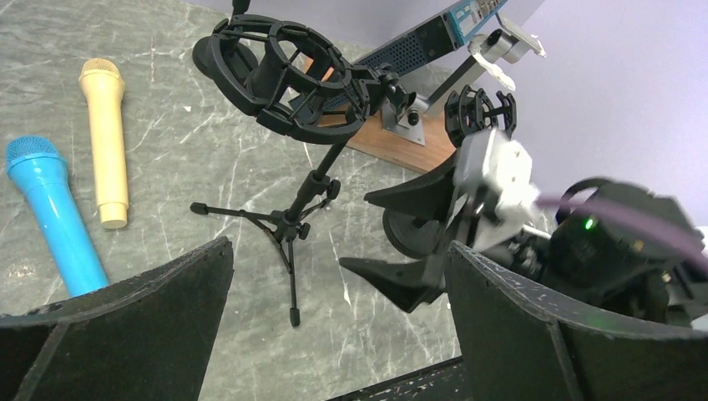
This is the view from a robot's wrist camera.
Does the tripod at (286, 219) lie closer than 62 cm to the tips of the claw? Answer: yes
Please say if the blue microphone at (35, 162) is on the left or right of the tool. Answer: left
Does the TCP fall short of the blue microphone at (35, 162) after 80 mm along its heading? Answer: yes
